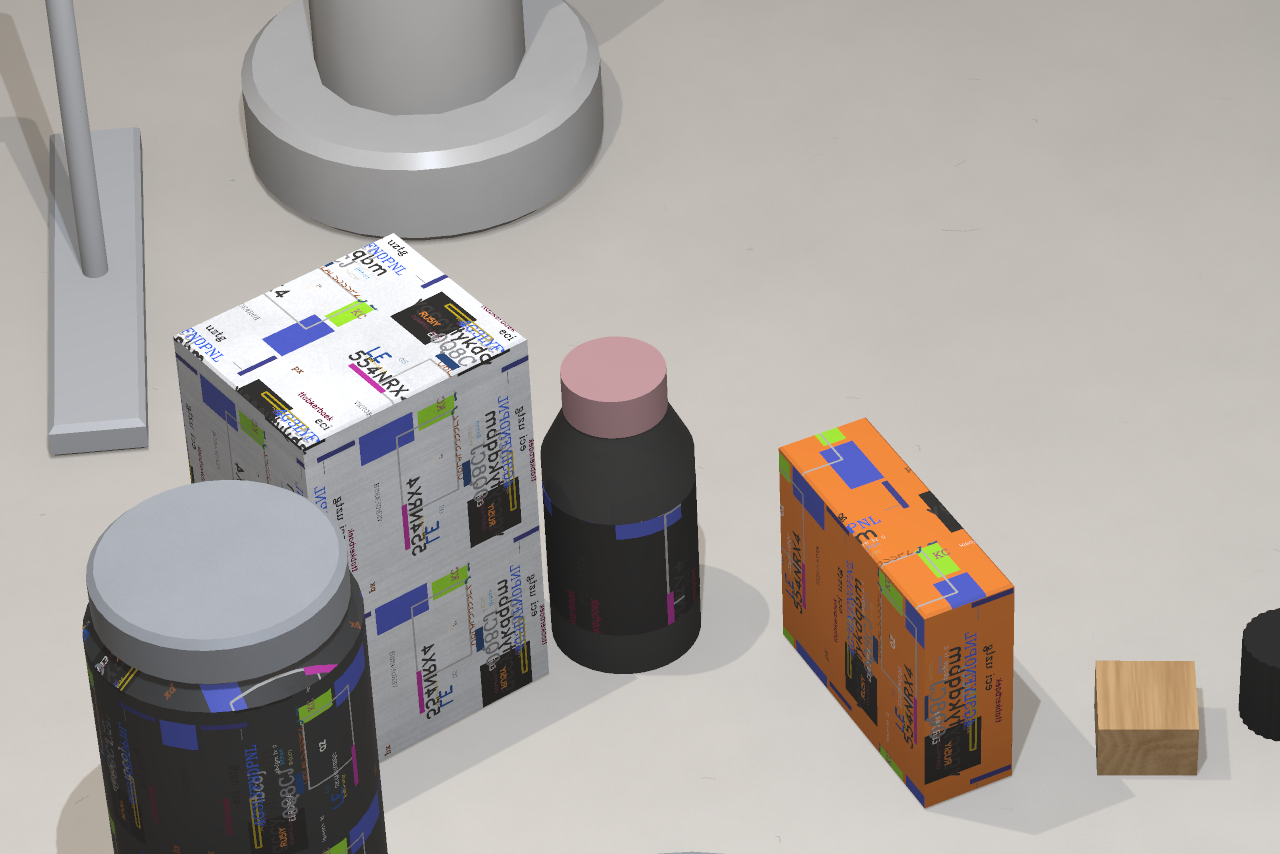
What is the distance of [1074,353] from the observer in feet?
4.961

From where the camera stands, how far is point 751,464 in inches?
58.08

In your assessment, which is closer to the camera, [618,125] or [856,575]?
[856,575]

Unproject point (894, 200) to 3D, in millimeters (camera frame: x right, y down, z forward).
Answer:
(83, -74, 1579)

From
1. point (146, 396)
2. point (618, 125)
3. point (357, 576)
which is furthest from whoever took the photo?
point (618, 125)

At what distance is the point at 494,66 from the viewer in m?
1.568

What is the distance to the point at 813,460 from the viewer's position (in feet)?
4.469

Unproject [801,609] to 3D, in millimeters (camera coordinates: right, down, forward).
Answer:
(47, 53, 1392)

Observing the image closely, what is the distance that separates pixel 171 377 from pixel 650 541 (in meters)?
0.215

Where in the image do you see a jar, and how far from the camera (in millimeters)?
(232,677), 1204 millimeters

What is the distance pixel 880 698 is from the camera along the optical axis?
135.7 cm

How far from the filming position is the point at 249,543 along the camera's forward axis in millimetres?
1227

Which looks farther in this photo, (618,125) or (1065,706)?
(618,125)

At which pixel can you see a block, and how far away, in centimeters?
[1146, 718], 135.3 centimeters

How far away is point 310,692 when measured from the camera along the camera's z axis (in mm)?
1215

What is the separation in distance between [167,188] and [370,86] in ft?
0.276

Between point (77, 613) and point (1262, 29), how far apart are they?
0.476 m

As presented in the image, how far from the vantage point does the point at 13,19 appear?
5.514ft

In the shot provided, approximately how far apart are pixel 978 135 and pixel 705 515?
214 mm
